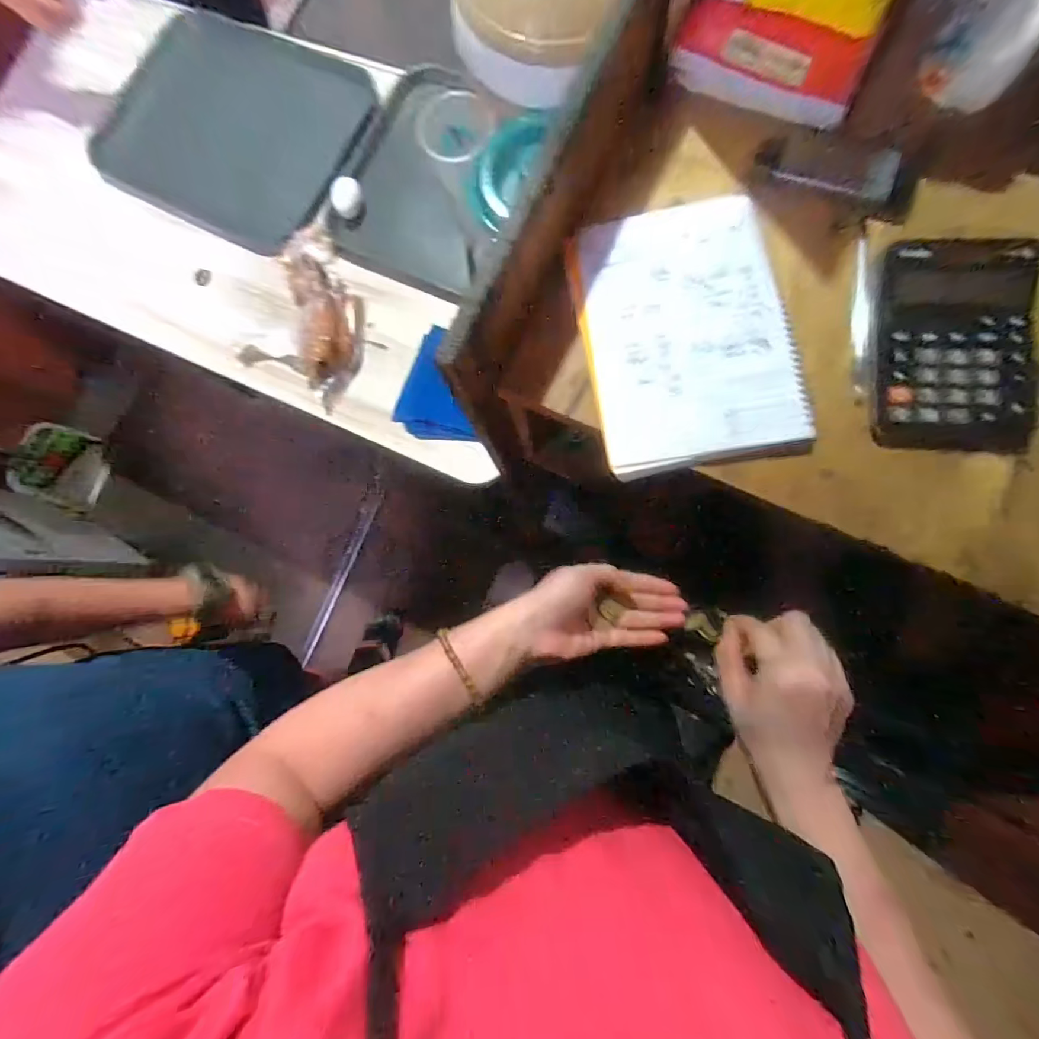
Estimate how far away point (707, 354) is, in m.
0.34
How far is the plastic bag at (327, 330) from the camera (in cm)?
67.9
